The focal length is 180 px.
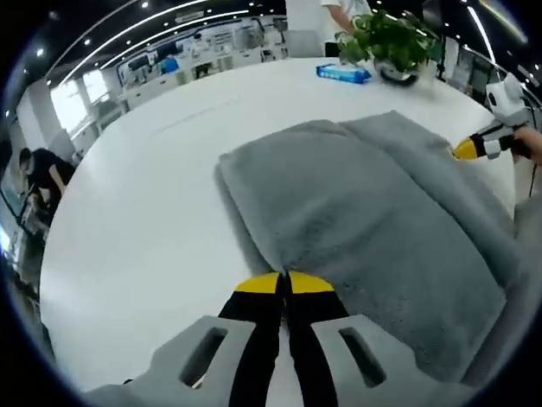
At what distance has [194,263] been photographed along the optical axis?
5.89 inches

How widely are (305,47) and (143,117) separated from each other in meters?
2.115

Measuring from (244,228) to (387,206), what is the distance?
128 mm

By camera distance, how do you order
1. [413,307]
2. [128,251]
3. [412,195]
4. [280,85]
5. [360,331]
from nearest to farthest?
1. [360,331]
2. [413,307]
3. [412,195]
4. [128,251]
5. [280,85]

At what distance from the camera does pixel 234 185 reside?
185 mm

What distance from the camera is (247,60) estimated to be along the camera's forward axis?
77.76 inches

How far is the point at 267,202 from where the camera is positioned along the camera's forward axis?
15.9 centimetres

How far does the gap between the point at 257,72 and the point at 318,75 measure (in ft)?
0.925

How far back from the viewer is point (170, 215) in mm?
189

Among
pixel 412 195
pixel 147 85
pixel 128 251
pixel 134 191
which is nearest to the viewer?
pixel 412 195

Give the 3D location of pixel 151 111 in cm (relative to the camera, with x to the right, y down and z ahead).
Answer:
(-47.2, -35.3, 53.7)

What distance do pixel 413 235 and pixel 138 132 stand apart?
2.055 ft

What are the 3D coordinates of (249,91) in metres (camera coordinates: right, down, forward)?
(-0.062, -0.305, 0.432)

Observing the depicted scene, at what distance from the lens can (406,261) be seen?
0.103 meters

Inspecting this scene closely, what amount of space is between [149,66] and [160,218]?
5.435 m

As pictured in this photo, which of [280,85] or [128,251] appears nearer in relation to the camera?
[128,251]

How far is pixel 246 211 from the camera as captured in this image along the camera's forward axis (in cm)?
16.4

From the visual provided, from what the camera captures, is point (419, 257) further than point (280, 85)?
No

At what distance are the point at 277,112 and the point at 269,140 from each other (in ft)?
0.478

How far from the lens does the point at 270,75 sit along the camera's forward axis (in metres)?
0.548

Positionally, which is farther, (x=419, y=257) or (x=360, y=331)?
(x=419, y=257)

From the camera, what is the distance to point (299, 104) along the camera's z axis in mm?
328

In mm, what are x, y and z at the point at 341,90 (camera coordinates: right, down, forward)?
(177, -290, 381)
